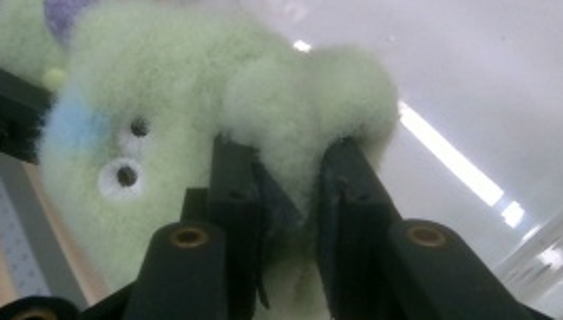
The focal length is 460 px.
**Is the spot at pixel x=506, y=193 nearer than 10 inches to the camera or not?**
yes

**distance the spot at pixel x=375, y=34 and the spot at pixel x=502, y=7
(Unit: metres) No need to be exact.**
0.05 metres

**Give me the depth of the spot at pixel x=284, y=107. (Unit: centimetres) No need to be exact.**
9 centimetres

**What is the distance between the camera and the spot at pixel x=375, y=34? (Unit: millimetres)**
208 millimetres

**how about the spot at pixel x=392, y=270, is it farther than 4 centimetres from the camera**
yes

